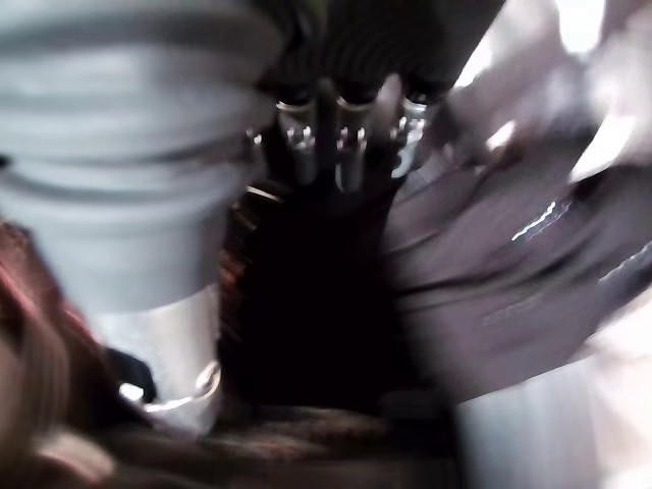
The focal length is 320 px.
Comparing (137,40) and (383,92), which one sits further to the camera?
(383,92)

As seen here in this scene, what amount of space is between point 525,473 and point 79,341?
23.8 cm

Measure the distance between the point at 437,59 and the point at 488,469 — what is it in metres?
0.20

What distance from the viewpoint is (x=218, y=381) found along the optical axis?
91mm

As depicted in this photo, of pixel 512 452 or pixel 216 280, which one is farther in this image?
pixel 512 452

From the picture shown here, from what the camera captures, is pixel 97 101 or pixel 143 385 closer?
pixel 97 101

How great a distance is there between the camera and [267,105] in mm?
61

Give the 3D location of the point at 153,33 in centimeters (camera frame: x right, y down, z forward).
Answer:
(-2.0, -2.8, 4.0)

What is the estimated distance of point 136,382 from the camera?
0.258 ft

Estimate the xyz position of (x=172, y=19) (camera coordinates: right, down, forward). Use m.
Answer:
(-0.017, -0.030, 0.041)

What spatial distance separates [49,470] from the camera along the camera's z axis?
0.466 feet

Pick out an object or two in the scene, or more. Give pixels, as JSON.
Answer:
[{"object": "grey ribbed door seal", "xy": [133, 152]}]

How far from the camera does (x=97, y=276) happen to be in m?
0.06

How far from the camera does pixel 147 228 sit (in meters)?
0.06

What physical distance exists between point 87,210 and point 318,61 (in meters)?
0.05

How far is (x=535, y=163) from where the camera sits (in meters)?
0.16

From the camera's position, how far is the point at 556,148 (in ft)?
0.53

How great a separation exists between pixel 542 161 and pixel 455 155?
41 millimetres
